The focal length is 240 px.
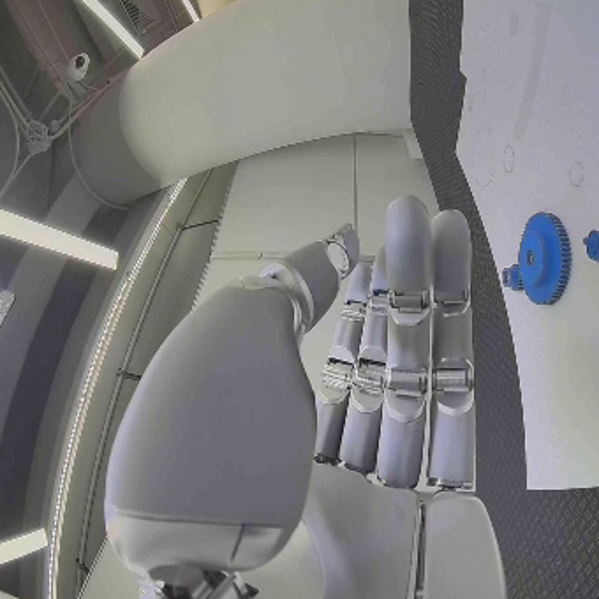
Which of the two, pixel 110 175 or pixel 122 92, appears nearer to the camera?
pixel 122 92

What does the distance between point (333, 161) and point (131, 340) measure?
1590 millimetres

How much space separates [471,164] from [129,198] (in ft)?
6.507

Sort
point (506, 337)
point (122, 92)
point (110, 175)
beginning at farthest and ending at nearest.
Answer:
1. point (110, 175)
2. point (122, 92)
3. point (506, 337)

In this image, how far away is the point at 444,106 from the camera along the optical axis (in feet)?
1.134

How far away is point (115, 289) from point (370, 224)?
147.8cm

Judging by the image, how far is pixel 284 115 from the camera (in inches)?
44.70

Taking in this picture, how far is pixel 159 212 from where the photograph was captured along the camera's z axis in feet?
4.840

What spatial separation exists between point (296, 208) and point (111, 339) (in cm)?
128.4

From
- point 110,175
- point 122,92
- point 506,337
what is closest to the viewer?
point 506,337

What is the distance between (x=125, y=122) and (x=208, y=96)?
21.41 inches

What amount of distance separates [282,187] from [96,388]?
4.863ft

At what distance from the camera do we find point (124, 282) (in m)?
1.262

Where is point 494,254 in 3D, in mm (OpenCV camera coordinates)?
(236, -48, 237)

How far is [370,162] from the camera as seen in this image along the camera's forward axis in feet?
4.240

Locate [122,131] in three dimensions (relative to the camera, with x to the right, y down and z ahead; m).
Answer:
(-1.045, -0.834, 1.089)

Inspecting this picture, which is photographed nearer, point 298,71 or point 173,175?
point 298,71

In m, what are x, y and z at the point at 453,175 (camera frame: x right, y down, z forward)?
(0.268, -0.178, 0.355)

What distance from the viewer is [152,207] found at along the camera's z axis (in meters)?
1.459

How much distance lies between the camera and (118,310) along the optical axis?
49.03 inches

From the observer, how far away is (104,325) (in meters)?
1.138

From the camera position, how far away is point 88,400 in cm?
102.0
